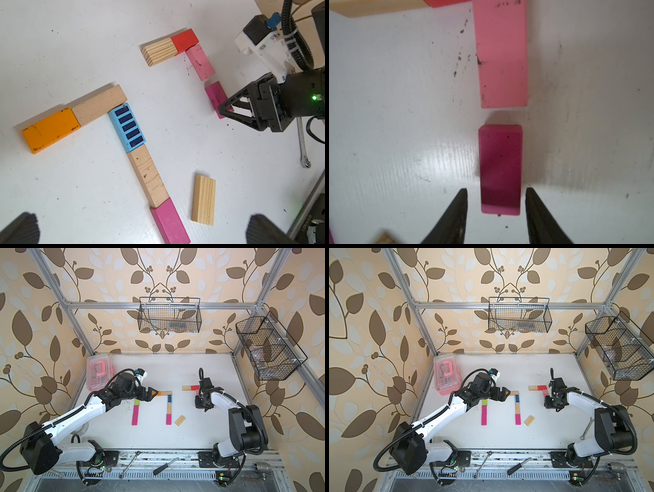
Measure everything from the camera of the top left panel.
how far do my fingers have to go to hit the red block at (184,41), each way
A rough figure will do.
right 73 mm, up 1 mm and forward 334 mm

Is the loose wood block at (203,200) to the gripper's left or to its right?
right

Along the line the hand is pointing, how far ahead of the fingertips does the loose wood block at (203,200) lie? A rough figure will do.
160 mm

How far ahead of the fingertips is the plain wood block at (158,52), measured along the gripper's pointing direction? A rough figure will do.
290 mm

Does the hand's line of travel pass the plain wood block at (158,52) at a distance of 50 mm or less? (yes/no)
yes

